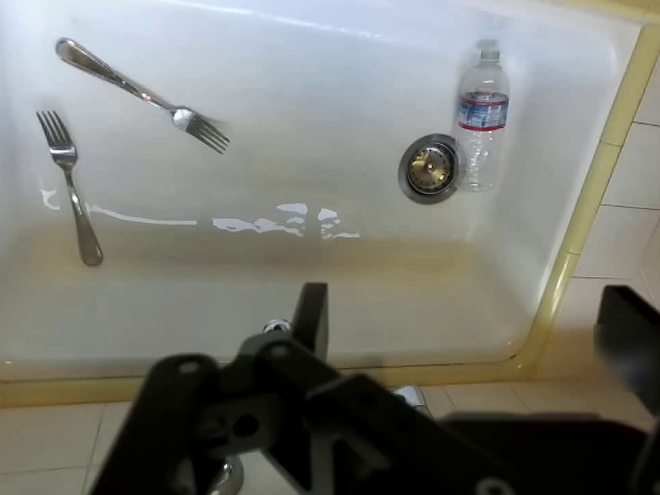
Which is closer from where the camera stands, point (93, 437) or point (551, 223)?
point (93, 437)

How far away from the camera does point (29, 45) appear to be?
1.942ft

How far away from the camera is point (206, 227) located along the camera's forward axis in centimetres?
72.9

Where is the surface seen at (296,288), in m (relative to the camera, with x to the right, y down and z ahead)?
(-0.050, 0.063, 0.775)

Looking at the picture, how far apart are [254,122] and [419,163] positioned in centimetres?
25.1

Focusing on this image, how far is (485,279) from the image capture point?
0.802 metres

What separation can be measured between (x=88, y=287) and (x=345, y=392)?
0.694 m

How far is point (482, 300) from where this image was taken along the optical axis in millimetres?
790

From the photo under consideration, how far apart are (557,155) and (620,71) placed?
12.8cm

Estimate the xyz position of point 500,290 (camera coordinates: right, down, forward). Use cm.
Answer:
(26.7, 6.8, 77.5)

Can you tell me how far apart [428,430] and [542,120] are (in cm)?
69.3

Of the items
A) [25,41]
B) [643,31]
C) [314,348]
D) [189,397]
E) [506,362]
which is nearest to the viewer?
[189,397]

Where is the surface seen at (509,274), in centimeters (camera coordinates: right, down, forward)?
(27.7, 4.2, 75.8)

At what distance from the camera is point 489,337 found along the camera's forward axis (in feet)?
2.425

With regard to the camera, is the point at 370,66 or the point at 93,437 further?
the point at 370,66

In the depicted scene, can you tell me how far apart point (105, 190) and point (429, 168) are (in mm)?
452

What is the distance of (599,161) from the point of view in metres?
0.618

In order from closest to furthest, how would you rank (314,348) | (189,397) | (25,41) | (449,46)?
(189,397) < (314,348) < (25,41) < (449,46)

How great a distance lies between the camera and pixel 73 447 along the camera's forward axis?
54.9 cm

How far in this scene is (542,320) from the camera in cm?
71.5

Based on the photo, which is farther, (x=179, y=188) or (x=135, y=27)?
(x=179, y=188)

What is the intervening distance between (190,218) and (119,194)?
0.304 ft

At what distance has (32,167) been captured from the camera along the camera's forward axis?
64.3 centimetres
